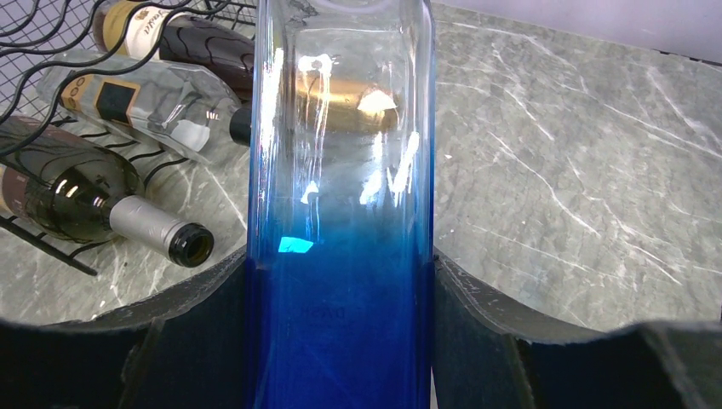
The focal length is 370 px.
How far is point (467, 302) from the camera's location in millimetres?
87

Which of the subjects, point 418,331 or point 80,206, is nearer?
point 418,331

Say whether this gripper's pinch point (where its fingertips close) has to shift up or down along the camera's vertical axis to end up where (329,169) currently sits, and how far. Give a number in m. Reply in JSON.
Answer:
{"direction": "up", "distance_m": 0.029}

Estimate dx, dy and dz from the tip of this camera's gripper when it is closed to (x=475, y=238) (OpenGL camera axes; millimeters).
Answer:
(95, -7, -132)

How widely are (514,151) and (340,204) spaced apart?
0.876 feet

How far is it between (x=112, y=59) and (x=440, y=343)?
37.9 centimetres

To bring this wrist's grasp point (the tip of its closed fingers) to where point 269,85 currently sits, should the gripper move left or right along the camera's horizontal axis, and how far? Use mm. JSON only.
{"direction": "left", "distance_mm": 23}

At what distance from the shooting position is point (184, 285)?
9.6 cm

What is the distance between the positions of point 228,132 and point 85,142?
0.109m

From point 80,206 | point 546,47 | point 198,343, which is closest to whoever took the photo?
point 198,343

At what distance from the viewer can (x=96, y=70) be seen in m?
0.309

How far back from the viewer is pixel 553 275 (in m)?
0.259

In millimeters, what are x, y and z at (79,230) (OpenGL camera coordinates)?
(-198, -17, -256)

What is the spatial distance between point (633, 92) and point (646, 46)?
0.140m

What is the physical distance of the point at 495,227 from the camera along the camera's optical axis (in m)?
0.286

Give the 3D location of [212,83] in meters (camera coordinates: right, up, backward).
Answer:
(-0.120, 0.100, -0.297)

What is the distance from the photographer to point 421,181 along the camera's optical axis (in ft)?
0.386

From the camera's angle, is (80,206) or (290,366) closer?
(290,366)

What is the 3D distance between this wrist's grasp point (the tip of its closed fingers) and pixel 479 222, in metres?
0.172

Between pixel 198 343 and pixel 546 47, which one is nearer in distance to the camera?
pixel 198 343

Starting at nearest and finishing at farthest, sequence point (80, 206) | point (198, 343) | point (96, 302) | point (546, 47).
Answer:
point (198, 343)
point (80, 206)
point (96, 302)
point (546, 47)

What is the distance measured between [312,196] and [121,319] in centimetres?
5.9

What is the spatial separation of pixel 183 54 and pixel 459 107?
11.01 inches

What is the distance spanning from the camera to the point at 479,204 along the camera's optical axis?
0.299 m

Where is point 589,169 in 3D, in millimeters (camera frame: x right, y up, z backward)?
(197, 32, -312)

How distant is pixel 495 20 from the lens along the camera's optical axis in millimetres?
469

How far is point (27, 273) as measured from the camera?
0.293 meters
